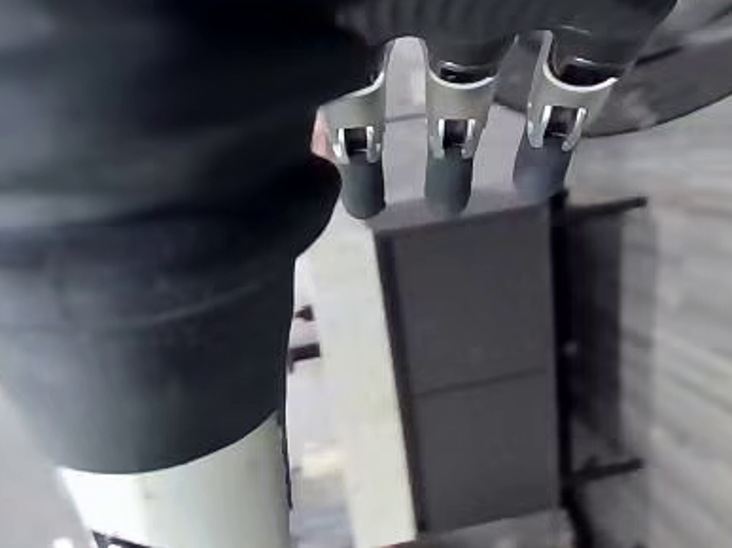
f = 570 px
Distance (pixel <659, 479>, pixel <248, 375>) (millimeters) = 1540
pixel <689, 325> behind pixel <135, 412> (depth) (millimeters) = 1075
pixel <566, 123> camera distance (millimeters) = 142
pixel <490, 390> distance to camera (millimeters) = 1227
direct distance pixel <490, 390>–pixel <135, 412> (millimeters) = 1219
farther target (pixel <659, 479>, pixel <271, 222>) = pixel <659, 479>
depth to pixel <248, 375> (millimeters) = 77
